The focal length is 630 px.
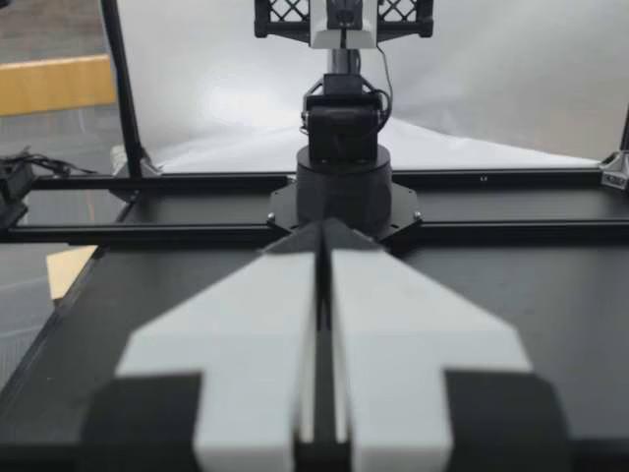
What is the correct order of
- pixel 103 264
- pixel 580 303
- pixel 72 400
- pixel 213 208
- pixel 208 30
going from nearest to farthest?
pixel 72 400
pixel 580 303
pixel 103 264
pixel 213 208
pixel 208 30

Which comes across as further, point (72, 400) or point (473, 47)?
point (473, 47)

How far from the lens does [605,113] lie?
1.026 meters

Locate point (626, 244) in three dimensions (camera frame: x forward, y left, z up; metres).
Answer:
(0.716, -0.360, 0.001)

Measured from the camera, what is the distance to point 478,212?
80.1cm

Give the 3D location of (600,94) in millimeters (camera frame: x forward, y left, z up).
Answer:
(1014, -469, 244)

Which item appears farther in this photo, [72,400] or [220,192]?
[220,192]

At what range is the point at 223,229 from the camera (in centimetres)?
73.8

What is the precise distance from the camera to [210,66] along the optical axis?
0.979m

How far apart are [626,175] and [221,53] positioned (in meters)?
0.617

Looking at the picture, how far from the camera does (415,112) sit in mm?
1059

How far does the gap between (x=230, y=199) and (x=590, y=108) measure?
2.010 ft

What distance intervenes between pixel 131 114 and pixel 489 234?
554 millimetres

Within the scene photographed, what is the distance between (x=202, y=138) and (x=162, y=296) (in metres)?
0.453

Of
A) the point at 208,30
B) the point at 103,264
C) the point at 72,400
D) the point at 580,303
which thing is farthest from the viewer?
the point at 208,30

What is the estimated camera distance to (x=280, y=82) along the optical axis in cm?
100.5

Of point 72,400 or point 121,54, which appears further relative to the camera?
point 121,54

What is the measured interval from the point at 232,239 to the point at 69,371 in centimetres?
25.9

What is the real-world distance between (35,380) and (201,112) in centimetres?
58.6

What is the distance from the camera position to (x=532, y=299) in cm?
62.0

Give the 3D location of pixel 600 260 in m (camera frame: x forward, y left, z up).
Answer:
(0.684, -0.317, -0.016)

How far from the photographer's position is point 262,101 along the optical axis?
101.7 cm

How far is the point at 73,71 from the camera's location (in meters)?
2.543
